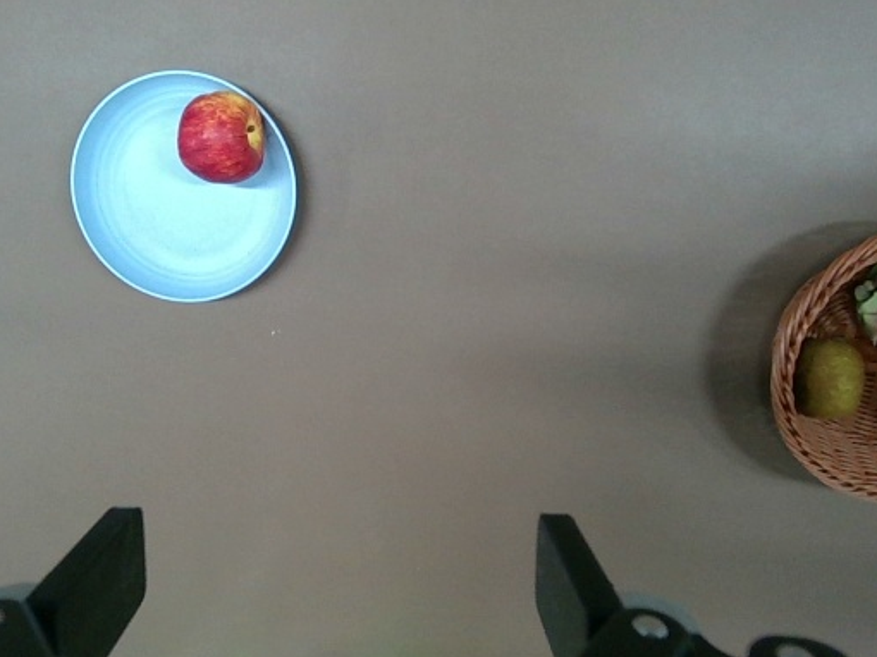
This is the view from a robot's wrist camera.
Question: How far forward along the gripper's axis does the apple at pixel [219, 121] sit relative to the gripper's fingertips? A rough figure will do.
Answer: About 37 centimetres along the axis.

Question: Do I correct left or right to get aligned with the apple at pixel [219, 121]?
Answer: Confirmed: left.

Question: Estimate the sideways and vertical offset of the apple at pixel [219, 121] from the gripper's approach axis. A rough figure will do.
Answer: The gripper should go 12 centimetres left and 17 centimetres up.

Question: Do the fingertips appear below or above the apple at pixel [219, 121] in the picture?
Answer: In the picture, the fingertips are below the apple at pixel [219, 121].

